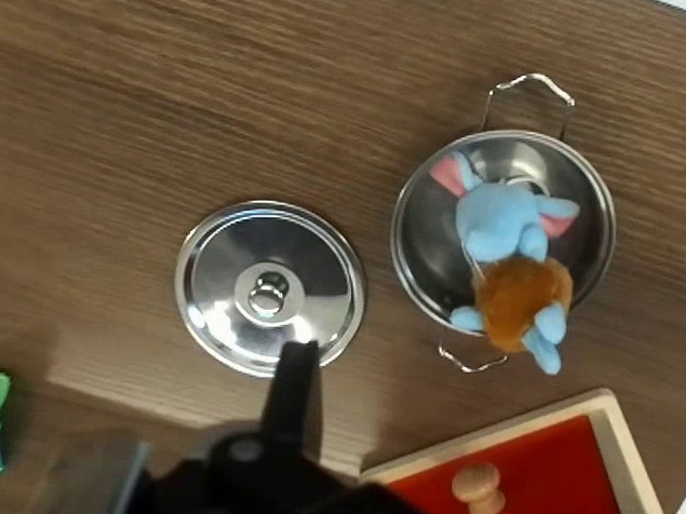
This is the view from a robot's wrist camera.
Does the toy at 499,218 appear closer to the camera than the point at 280,308 in this picture?
Yes.
Could you tell me how far apart the toy at 499,218 and the metal lid at 269,321 really are, in mm? Number only.
135
which one closer to camera, the point at 591,474 or the point at 659,32?
point at 659,32
The bowl at 406,262 — depth, in mm? Number only.
391
